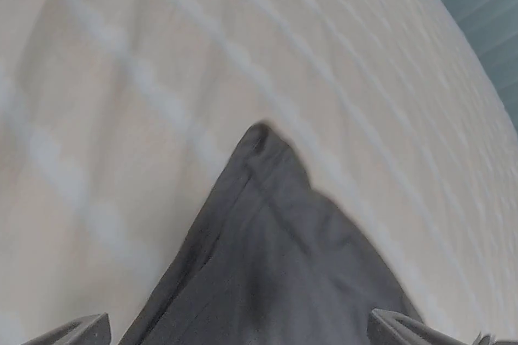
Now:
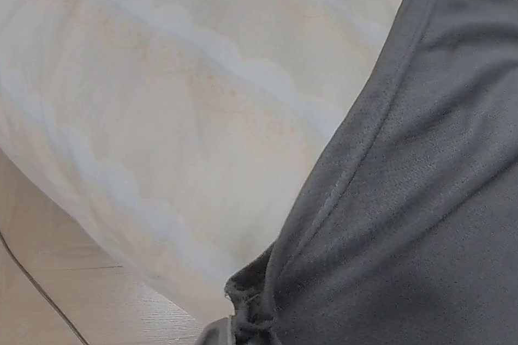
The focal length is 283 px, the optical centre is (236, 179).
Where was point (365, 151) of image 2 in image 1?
moved
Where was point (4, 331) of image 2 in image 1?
out of view
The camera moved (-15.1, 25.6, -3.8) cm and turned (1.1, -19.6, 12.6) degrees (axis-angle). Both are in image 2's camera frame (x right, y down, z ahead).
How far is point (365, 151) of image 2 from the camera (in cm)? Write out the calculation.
In image 1: it moved, so can't triangulate
Depth by eye: about 11.0 cm
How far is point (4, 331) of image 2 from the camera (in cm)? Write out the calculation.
In image 1: out of view, so can't triangulate
Depth by eye: about 42.2 cm
